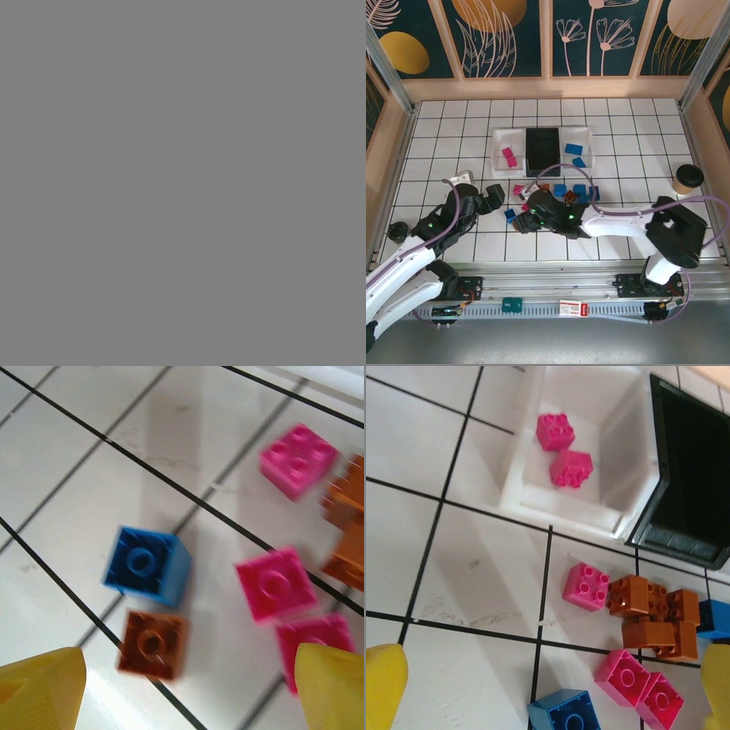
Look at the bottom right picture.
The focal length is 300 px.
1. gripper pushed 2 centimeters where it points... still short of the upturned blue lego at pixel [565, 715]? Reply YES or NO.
YES
